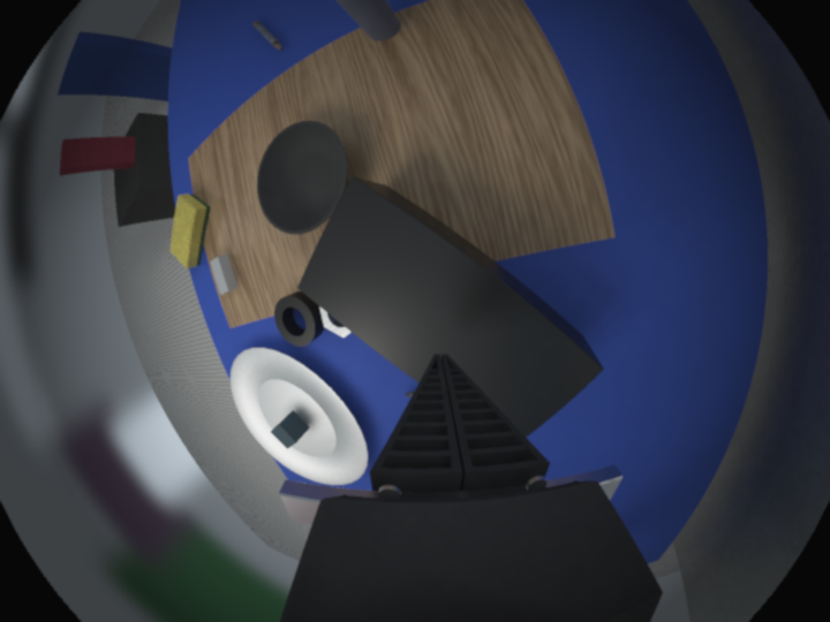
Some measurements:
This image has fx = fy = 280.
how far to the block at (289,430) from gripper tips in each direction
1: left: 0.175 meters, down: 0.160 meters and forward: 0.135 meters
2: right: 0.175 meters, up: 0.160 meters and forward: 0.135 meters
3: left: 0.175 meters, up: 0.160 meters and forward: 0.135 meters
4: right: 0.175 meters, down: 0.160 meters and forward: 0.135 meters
1
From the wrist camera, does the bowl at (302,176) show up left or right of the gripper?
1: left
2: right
1
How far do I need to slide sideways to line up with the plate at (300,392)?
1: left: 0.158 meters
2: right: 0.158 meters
1
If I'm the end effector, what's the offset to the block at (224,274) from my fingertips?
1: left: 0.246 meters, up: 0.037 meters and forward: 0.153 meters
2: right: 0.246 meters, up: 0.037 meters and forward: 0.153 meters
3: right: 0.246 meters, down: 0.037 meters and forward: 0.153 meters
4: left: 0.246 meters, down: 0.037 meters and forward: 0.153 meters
1
